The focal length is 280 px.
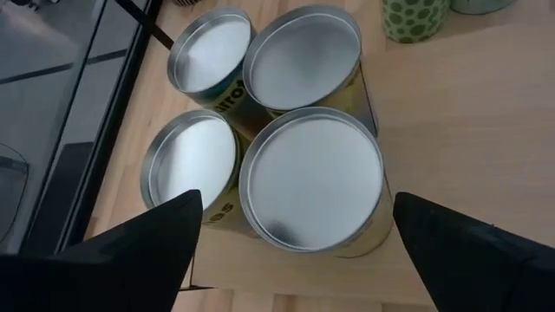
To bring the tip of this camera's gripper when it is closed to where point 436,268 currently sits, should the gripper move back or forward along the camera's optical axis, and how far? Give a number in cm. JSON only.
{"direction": "back", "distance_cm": 2.6}

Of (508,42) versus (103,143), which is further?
(103,143)

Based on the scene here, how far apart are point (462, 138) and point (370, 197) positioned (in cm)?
13.0

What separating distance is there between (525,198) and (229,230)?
0.611ft

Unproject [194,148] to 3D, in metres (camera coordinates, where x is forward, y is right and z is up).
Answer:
(0.154, -0.047, 0.005)

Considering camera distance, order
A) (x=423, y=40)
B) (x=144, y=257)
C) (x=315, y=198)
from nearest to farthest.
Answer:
(x=144, y=257) → (x=315, y=198) → (x=423, y=40)

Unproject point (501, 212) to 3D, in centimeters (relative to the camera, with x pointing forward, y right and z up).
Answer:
(17.2, 13.7, -3.4)

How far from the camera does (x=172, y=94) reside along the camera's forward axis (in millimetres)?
389

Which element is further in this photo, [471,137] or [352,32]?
[471,137]

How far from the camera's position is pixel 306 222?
0.11 m

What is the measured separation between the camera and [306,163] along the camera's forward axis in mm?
121

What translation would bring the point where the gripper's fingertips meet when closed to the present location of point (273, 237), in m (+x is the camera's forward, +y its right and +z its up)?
(0.006, -0.013, -0.013)

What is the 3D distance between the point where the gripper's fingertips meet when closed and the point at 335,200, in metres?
0.01

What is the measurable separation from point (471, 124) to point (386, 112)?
2.29 inches

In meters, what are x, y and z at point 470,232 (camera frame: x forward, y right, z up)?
(0.072, 0.050, -0.019)

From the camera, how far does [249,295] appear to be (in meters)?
0.26

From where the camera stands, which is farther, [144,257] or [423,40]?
[423,40]

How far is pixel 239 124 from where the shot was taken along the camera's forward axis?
0.708 feet

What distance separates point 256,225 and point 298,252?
0.02 meters

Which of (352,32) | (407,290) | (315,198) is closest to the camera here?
(315,198)

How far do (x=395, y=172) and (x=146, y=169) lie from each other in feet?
0.54

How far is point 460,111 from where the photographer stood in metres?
0.20

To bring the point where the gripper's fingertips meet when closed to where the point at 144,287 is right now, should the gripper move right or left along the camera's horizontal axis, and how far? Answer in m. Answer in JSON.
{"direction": "left", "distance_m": 0.043}

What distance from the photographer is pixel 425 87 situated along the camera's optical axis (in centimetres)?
21.7

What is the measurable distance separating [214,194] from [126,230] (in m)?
0.07

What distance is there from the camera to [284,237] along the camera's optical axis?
114 mm

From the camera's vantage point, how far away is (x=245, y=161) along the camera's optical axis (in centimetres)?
13.4
